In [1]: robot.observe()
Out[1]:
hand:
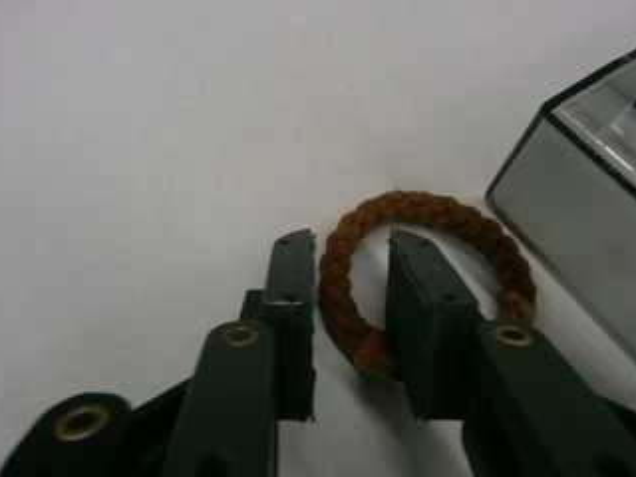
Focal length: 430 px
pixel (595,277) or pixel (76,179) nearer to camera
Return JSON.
{"estimate": "pixel (595,277)"}
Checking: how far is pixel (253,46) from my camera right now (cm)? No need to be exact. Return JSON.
{"estimate_cm": 15}
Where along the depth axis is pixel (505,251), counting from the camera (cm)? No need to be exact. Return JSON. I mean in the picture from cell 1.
{"estimate_cm": 11}
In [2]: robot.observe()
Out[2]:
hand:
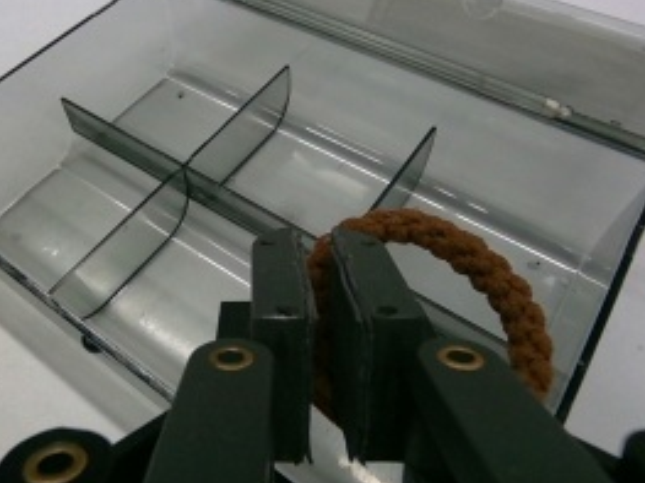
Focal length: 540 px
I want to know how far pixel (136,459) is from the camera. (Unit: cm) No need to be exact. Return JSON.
{"estimate_cm": 6}
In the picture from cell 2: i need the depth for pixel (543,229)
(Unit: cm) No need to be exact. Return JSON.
{"estimate_cm": 18}
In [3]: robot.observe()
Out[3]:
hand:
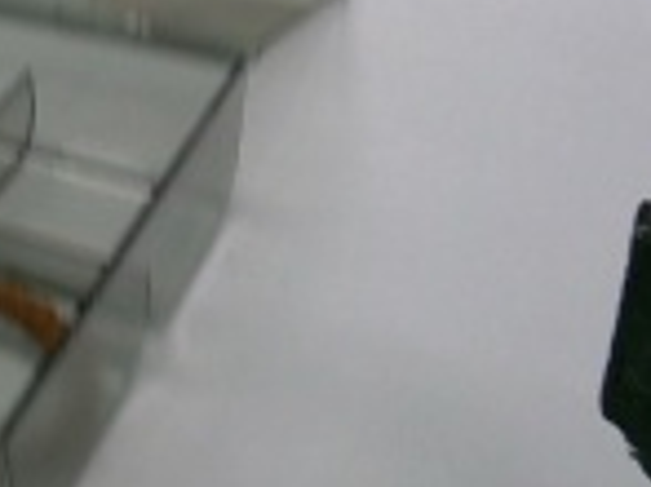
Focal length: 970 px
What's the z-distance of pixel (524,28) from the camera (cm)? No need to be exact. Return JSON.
{"estimate_cm": 34}
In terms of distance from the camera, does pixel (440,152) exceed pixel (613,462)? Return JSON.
{"estimate": true}
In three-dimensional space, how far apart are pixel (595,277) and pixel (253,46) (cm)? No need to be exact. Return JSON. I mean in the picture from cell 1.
{"estimate_cm": 13}
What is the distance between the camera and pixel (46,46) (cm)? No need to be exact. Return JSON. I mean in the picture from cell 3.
{"estimate_cm": 25}
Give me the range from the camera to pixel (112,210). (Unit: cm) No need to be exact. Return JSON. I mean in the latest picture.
{"estimate_cm": 25}
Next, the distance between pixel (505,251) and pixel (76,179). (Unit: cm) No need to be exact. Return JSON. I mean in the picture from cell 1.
{"estimate_cm": 12}
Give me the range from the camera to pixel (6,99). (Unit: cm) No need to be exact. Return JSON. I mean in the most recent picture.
{"estimate_cm": 24}
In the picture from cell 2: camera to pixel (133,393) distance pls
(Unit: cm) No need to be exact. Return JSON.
{"estimate_cm": 15}
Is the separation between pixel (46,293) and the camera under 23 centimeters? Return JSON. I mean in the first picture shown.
{"estimate": true}
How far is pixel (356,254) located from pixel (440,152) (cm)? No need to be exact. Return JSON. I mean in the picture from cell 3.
{"estimate_cm": 5}
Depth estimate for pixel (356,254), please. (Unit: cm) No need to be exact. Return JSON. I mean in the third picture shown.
{"estimate_cm": 25}
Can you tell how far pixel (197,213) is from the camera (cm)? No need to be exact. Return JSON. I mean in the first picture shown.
{"estimate_cm": 12}
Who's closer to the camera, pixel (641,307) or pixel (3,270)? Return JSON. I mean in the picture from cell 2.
{"estimate": "pixel (3,270)"}
